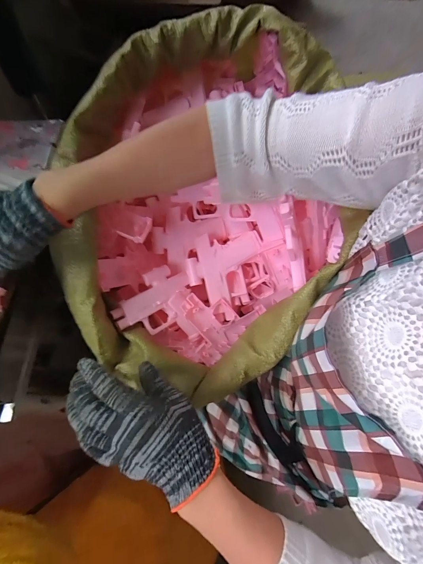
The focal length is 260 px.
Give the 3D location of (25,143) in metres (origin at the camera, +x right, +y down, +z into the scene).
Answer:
(-0.280, -0.208, 0.396)

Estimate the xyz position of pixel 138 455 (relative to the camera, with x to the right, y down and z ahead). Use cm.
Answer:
(-6.5, 15.5, 23.5)

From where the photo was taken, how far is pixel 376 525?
9.02 inches

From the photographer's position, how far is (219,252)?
428 mm

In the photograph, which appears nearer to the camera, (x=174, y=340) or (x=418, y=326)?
(x=418, y=326)

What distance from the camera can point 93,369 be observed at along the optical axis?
24.6cm

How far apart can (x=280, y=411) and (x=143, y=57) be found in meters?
0.52

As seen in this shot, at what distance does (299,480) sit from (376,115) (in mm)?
496

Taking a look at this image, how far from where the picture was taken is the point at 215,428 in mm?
474

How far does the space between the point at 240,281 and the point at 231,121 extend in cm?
24.2

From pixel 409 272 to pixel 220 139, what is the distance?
211mm

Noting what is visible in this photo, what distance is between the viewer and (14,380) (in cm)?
52.7

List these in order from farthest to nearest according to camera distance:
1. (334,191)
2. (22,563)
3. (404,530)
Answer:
(22,563) → (334,191) → (404,530)

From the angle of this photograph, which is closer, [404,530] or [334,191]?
[404,530]

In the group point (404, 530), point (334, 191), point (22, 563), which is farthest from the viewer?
point (22, 563)

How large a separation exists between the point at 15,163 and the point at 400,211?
1.594ft

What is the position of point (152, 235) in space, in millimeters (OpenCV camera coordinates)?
(-98, -78, 440)

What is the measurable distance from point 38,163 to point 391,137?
1.415 feet

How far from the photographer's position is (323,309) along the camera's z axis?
275 mm

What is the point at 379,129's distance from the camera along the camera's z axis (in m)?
0.21

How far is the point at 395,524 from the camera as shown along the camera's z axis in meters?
0.21

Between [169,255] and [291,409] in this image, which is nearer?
[291,409]

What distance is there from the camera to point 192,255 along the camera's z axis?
461 mm
